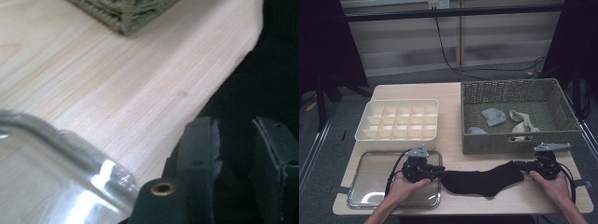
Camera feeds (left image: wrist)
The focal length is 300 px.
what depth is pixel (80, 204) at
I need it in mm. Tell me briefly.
Along the camera's viewing axis, pixel (80, 204) is 132 millimetres out.

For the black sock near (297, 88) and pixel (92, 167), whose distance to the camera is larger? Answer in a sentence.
Between the black sock near (297, 88) and pixel (92, 167), the object deeper in the scene is the black sock near (297, 88).

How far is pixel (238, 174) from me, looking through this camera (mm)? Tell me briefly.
Pixel (238, 174) lies at roughly 135 millimetres from the camera.

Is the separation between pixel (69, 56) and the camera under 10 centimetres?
no

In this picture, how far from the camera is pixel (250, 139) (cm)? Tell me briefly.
The distance between the lens and pixel (250, 139) is 15.5 centimetres.

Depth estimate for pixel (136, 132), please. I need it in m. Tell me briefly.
From the lens, pixel (136, 132) is about 0.158 metres away.

